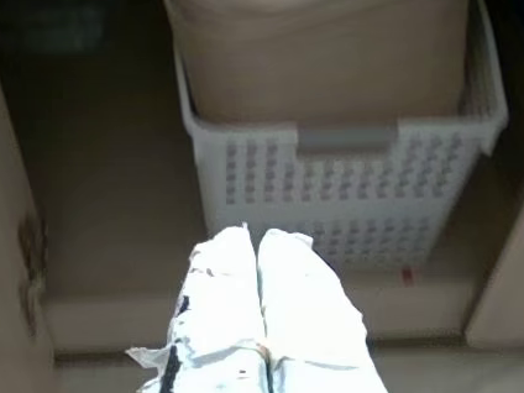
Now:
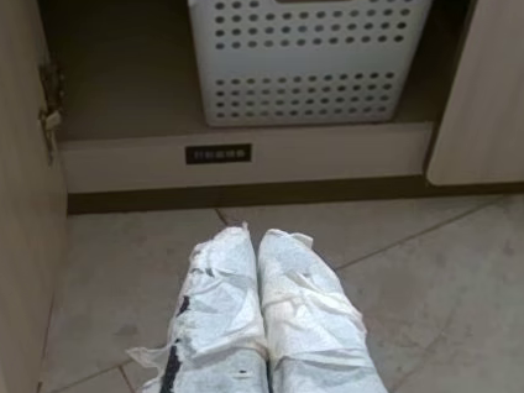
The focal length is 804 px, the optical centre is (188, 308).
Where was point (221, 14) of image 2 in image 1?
[233, 172]
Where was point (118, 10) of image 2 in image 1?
[114, 124]
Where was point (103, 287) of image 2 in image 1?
out of view
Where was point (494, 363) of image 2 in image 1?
out of view
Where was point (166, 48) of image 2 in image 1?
[167, 174]
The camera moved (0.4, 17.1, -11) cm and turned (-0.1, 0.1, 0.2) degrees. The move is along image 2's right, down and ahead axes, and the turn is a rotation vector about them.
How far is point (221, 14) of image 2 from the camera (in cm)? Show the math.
In image 1: (233, 172)
Lens distortion: small
Without the rotation = (233, 172) rotated by (0.1, -0.1, -0.2) degrees = (231, 170)
Parallax in y = 170 - 14 = 156 px
Pixels from centre = 170 - 308 = -138 px
Depth = (focal length × move down - pixels from centre × move ahead) / parallax = (804 × 17.1 - (-138) × (-11)) / 156 = (13748.4 - 1518) / 156 = 12230.4 / 156 = 78.4 cm
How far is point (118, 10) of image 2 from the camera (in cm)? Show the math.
In image 1: (114, 124)
Lens distortion: small
Without the rotation = (114, 124) rotated by (0.1, -0.1, -0.2) degrees = (112, 123)
Parallax in y = 123 - 10 = 113 px
Pixels from centre = 123 - 308 = -185 px
Depth = (focal length × move down - pixels from centre × move ahead) / parallax = (804 × 17.1 - (-185) × (-11)) / 113 = (13748.4 - 2035) / 113 = 11713.4 / 113 = 103.7 cm
